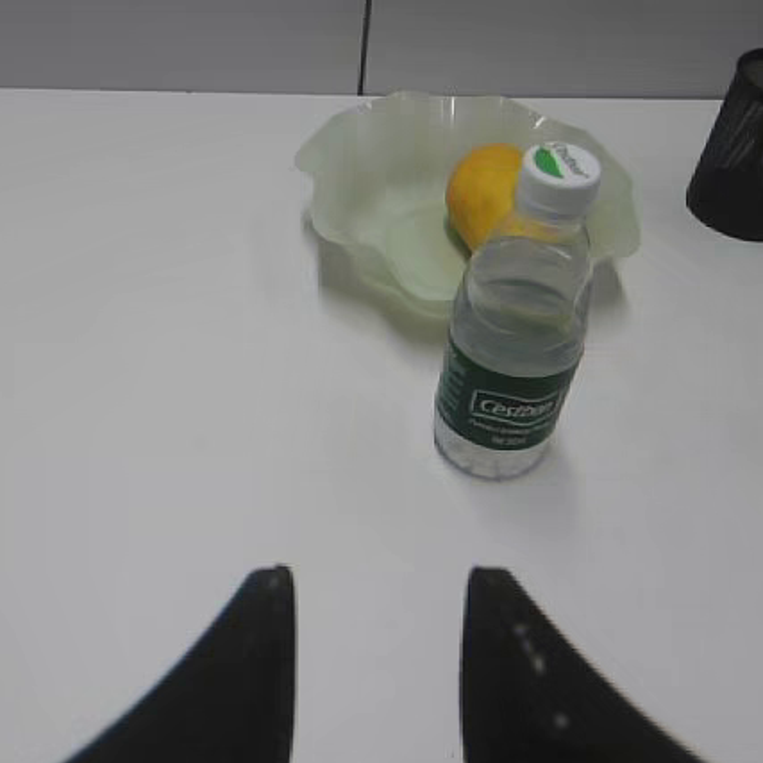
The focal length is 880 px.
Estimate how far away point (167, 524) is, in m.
0.414
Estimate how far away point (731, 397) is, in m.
0.502
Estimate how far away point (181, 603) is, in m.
0.387
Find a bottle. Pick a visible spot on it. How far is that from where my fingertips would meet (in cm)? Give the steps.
Where the fingertips would meet: pixel (373, 627), depth ≈ 12.0 cm
Bottle: pixel (519, 326), depth ≈ 37.5 cm
Forward = object depth − fingertip depth = 37.5 − 12.0 = 25.5 cm
Right of the fingertips ≈ 6.7 cm
Down from the fingertips ≈ -6.2 cm
Straight-line distance = √(forward² + right² + down²) = √(25.5² + 6.7² + (-6.2)²) = 27.1 cm
